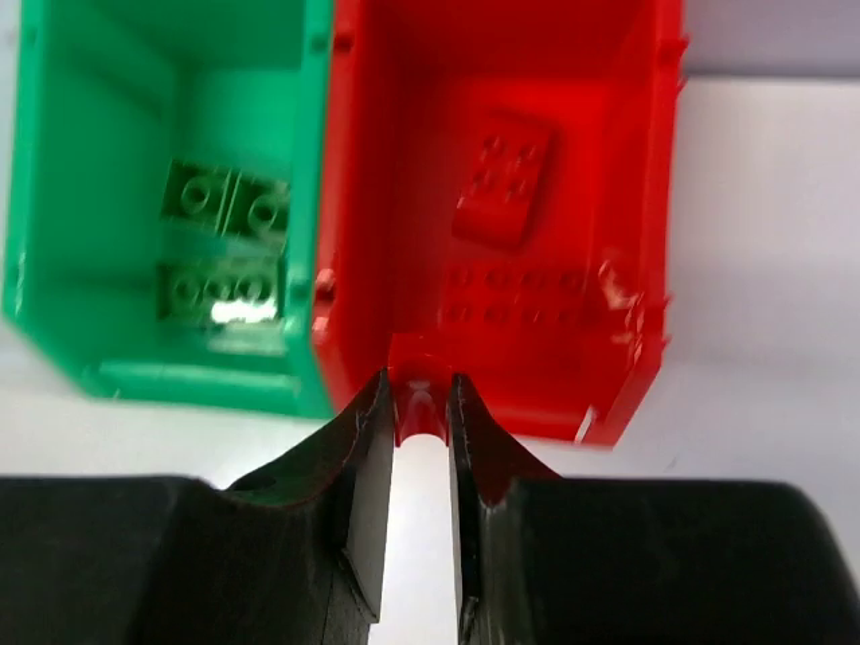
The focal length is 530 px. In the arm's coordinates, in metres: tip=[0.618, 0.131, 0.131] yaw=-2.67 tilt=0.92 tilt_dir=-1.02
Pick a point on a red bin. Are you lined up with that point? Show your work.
Red bin: pixel (632, 269)
Spot straight below the gripper: (422, 385)
Error right in the picture ≈ 0.068 m
Error up in the picture ≈ 0.037 m
Picture right, in the arm's axes = (cos(yaw), sin(yaw)) = (cos(-2.67), sin(-2.67)) = (-0.891, -0.454)
Picture up, in the arm's axes = (-sin(yaw), cos(yaw)) = (0.454, -0.891)
Move = error right × picture right + error up × picture up = 0.068 × (-0.891, -0.454) + 0.037 × (0.454, -0.891) = (-0.044, -0.064) m
New position = tip + move = (0.618, 0.131) + (-0.044, -0.064) = (0.574, 0.067) m
Length of the move = √((-0.044)² + (-0.064)²) = 0.078 m
Lined up (within 0.02 m)? 0.078 ≥ 0.02, so no
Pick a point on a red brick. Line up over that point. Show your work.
Red brick: pixel (504, 188)
Spot straight below the gripper: (422, 385)
Error right in the picture ≈ 0.024 m
Error up in the picture ≈ 0.081 m
Picture right, in the arm's axes = (cos(yaw), sin(yaw)) = (cos(-2.67), sin(-2.67)) = (-0.891, -0.454)
Picture up, in the arm's axes = (-sin(yaw), cos(yaw)) = (0.454, -0.891)
Move = error right × picture right + error up × picture up = 0.024 × (-0.891, -0.454) + 0.081 × (0.454, -0.891) = (0.015, -0.083) m
New position = tip + move = (0.618, 0.131) + (0.015, -0.083) = (0.633, 0.048) m
Length of the move = √(0.015² + (-0.083)²) = 0.084 m
Lined up before the move (within 0.02 m)? 0.084 ≥ 0.02, so no
